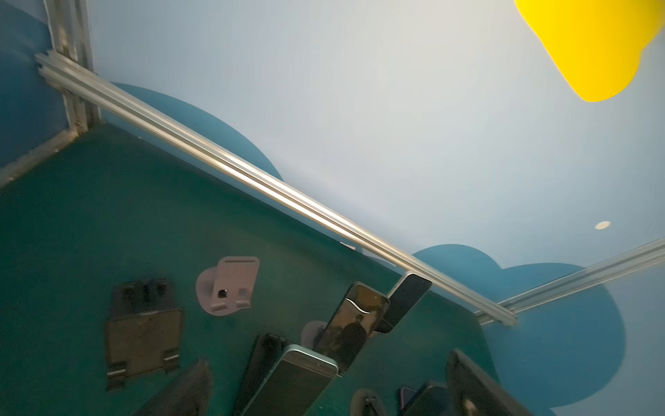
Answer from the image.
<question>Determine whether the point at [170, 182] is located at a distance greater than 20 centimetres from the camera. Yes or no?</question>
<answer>Yes</answer>
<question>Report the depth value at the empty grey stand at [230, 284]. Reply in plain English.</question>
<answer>Roughly 33.8 centimetres.</answer>
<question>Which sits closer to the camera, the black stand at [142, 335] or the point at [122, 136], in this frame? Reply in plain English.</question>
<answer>The black stand at [142, 335] is nearer.</answer>
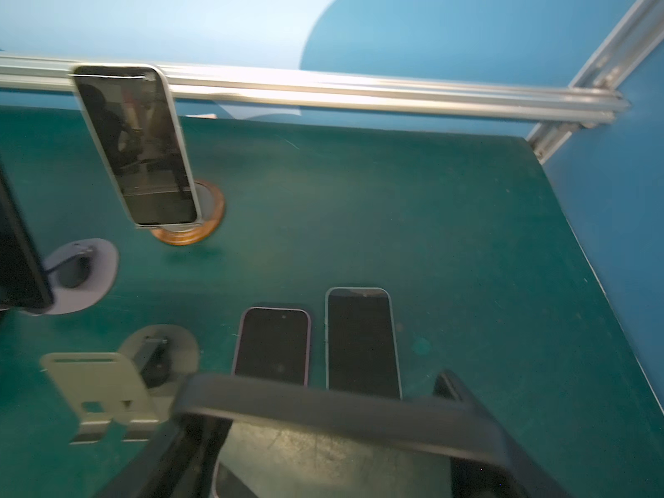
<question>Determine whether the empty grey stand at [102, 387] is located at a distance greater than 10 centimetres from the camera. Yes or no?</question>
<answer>Yes</answer>
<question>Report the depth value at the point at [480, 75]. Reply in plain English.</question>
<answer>Roughly 38.2 centimetres.</answer>
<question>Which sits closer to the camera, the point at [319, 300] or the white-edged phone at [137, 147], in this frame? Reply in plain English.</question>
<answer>The white-edged phone at [137, 147] is nearer.</answer>
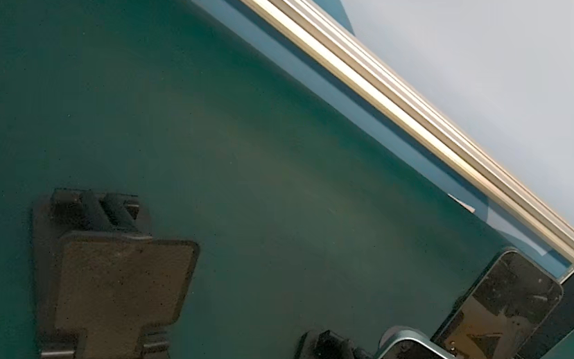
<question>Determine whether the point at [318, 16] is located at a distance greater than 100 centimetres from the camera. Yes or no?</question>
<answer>No</answer>
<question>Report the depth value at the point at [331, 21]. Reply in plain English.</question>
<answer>Roughly 48.1 centimetres.</answer>
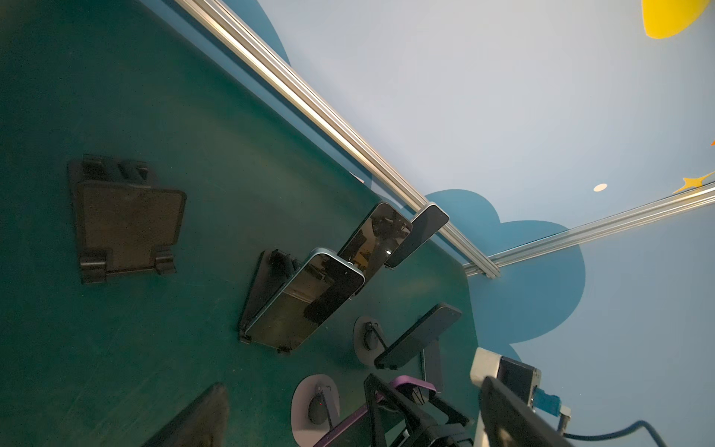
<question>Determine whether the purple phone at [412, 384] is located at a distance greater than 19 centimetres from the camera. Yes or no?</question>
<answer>Yes</answer>
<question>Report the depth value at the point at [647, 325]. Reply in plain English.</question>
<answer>Roughly 57.7 centimetres.</answer>
